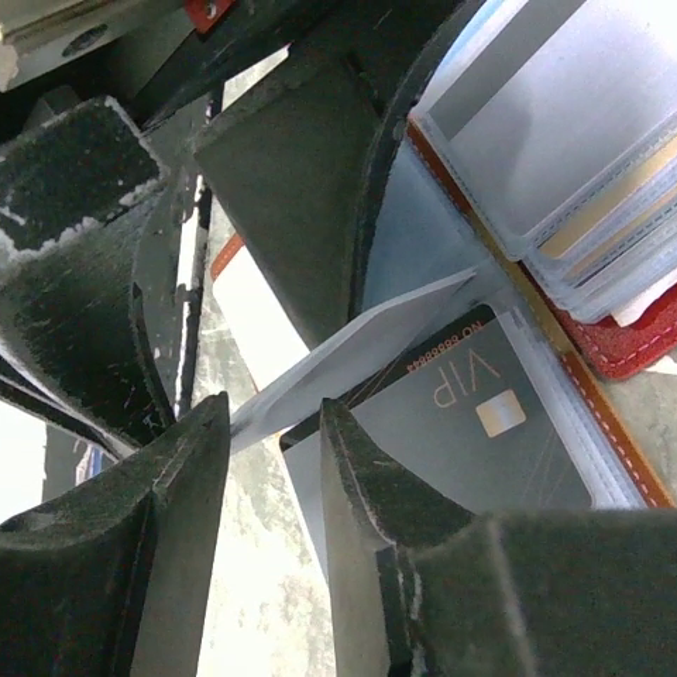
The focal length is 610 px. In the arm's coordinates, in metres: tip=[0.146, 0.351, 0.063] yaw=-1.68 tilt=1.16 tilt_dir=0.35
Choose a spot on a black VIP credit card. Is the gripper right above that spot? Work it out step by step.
Black VIP credit card: at (449, 409)
Going straight down, the gripper lands at: (268, 412)
Error right in the picture ≈ 0.025 m
Error up in the picture ≈ 0.000 m
Picture right, in the arm's axes = (cos(yaw), sin(yaw)) = (cos(-1.68), sin(-1.68)) = (-0.109, -0.994)
Picture up, in the arm's axes = (-sin(yaw), cos(yaw)) = (0.994, -0.109)
Move = error right × picture right + error up × picture up = 0.025 × (-0.109, -0.994) + 0.000 × (0.994, -0.109) = (-0.003, -0.025) m
Goal = tip + move = (0.146, 0.351) + (-0.003, -0.025) = (0.143, 0.326) m
Distance to move = √((-0.003)² + (-0.025)²) = 0.025 m
Lined up (within 0.02 m)? 0.025 ≥ 0.02, so no
